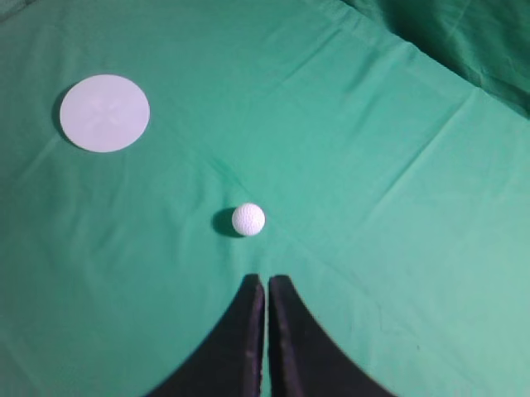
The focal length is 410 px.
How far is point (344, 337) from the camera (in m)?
0.465
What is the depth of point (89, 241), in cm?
50.9
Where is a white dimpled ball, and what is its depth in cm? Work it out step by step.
Location: (247, 217)
Opposite edges: (248, 203), (248, 236)
Size in pixels = 236 - 203 = 33 px
True size ≈ 3.9 cm
Distance from the camera = focal length · true size / size in pixels = 410 · 3.9 / 33 = 48.5 cm
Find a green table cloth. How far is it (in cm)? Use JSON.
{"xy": [385, 169], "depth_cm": 55.6}
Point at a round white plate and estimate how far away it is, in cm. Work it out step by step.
Location: (105, 111)
Opposite edges: (60, 113), (149, 113)
Size in pixels = 149 - 60 = 89 px
True size ≈ 12.5 cm
Distance from the camera = focal length · true size / size in pixels = 410 · 12.5 / 89 = 57.6 cm
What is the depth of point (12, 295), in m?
0.478
